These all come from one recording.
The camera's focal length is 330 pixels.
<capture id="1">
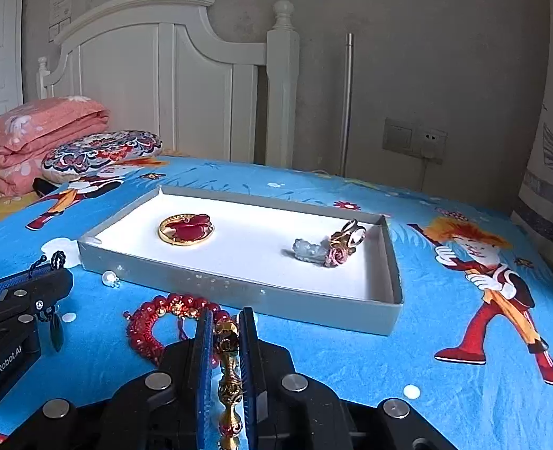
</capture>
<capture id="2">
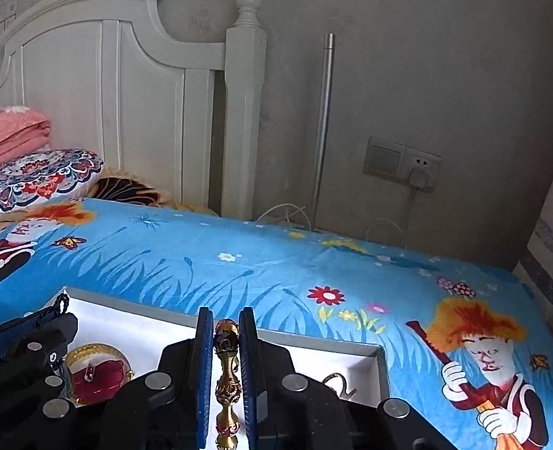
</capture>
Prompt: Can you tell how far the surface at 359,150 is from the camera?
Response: 74.1 centimetres

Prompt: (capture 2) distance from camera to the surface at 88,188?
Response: 69.5 centimetres

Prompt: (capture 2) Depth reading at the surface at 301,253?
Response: 42.7 centimetres

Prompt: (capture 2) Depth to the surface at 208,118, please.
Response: 78.8 centimetres

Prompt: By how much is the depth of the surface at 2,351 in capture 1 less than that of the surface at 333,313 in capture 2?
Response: 25.5 centimetres

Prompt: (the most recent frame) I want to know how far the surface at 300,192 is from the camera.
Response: 83.0 centimetres

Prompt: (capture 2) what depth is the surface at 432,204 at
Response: 72.2 centimetres

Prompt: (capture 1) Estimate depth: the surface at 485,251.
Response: 39.9 centimetres

